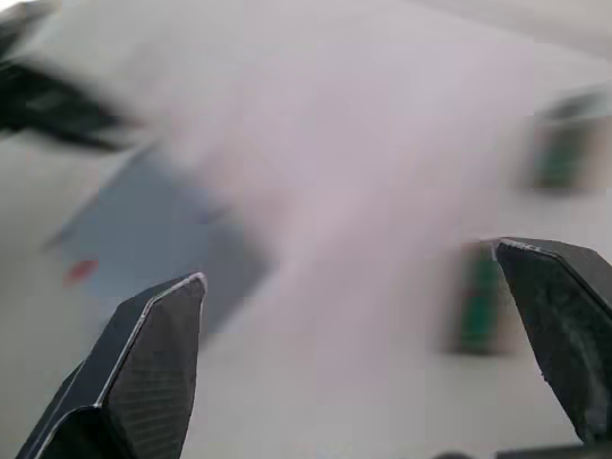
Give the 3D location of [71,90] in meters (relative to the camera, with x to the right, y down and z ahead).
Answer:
(-0.128, -0.076, 0.244)

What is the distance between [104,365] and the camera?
66mm

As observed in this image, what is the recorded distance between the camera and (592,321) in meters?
0.067

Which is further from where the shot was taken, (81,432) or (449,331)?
(449,331)

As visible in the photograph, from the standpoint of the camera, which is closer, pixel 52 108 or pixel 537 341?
pixel 537 341

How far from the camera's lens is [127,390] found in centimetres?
6.5

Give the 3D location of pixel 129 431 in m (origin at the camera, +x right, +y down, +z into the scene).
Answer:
(-0.025, 0.029, 0.063)

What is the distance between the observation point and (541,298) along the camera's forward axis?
8.2 centimetres

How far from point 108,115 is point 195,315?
19.4 cm

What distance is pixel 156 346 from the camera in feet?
0.249

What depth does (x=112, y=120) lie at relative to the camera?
252 mm

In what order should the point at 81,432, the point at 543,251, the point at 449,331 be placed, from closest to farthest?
the point at 81,432 → the point at 543,251 → the point at 449,331

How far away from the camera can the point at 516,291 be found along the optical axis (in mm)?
93

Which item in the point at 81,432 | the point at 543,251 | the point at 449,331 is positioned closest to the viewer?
the point at 81,432

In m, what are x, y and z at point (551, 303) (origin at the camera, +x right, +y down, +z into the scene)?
(0.045, 0.013, 0.078)

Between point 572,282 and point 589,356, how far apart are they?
0.012 m

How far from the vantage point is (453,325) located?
18.6 centimetres

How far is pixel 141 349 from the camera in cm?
7.0

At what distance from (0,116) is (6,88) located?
15mm

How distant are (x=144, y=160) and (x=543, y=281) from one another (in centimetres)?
19.5

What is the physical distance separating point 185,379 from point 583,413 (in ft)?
0.234

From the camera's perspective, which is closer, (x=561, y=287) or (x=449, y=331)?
(x=561, y=287)
